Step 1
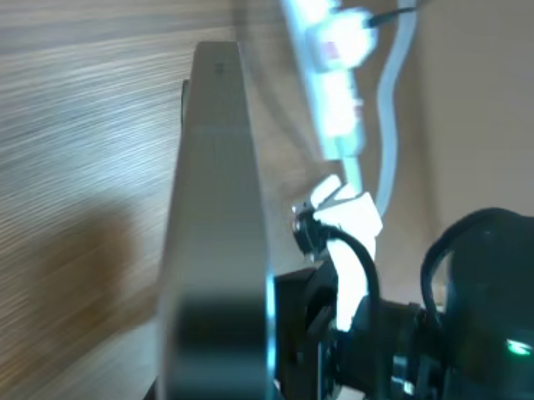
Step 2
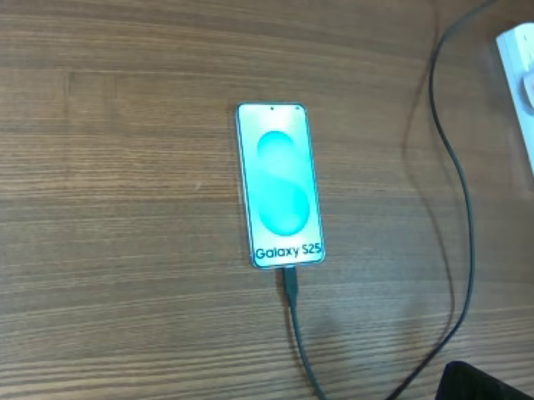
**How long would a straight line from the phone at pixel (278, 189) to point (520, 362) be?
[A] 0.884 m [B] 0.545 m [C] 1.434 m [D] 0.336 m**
[D]

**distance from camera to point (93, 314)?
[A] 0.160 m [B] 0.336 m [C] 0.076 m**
[B]

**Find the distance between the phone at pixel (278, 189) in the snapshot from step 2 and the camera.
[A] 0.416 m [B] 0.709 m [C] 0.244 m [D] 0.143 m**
[A]

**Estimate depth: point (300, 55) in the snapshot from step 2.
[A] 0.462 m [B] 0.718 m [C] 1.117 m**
[A]

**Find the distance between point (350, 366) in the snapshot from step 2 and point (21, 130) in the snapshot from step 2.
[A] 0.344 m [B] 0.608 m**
[A]

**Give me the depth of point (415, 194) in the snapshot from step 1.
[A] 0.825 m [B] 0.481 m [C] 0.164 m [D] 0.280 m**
[A]

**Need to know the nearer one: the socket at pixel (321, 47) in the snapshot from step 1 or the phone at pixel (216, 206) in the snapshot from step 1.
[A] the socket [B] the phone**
[B]

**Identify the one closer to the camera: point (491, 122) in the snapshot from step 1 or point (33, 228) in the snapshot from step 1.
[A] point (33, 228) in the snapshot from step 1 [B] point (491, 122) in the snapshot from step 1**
[A]

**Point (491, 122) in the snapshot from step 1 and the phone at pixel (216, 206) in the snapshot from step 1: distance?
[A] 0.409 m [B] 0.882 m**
[B]

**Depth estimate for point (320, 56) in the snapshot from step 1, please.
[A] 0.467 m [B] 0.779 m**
[A]

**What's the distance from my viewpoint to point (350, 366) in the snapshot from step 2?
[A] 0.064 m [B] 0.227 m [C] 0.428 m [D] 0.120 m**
[C]

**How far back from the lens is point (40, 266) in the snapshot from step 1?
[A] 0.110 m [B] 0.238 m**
[B]

